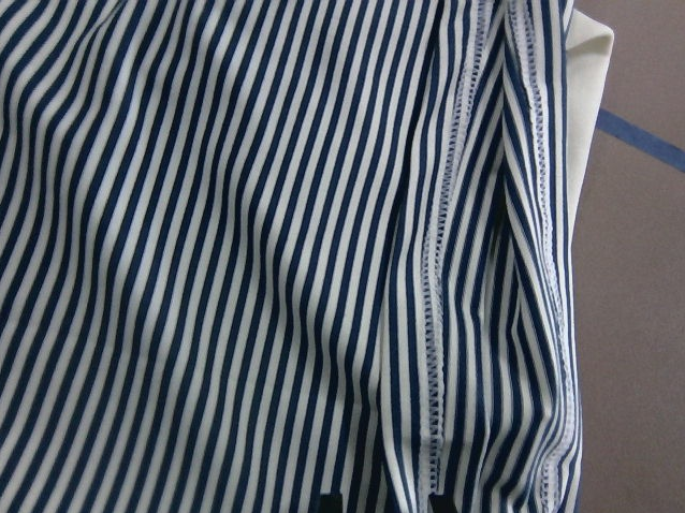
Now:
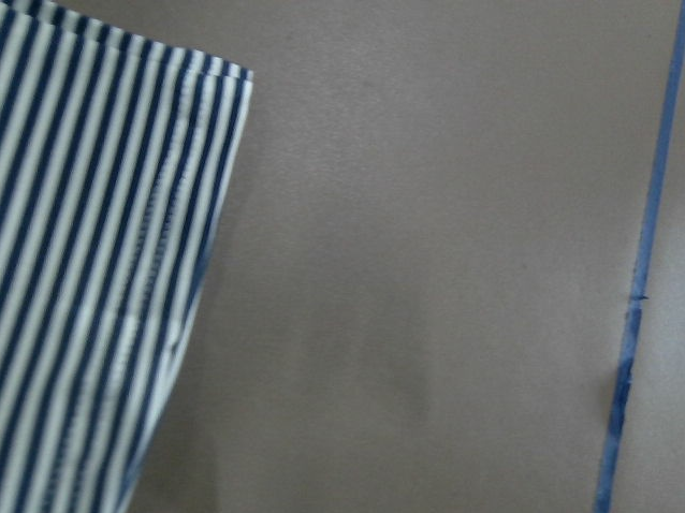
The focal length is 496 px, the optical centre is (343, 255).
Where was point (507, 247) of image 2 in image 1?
out of view
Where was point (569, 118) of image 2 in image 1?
out of view
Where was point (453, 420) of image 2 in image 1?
out of view
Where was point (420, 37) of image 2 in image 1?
out of view
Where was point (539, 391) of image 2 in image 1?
out of view
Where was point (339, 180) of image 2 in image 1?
out of view
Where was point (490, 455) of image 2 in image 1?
out of view
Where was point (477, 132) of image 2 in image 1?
out of view
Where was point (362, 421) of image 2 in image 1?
out of view
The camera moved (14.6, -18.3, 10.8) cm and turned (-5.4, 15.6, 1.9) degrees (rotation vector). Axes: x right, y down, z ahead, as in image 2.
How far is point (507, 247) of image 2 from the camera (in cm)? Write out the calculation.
In image 1: out of view, so can't triangulate
Depth by eye ≈ 22.2 cm
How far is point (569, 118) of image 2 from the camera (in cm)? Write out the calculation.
In image 1: out of view, so can't triangulate
Depth by eye ≈ 24.8 cm
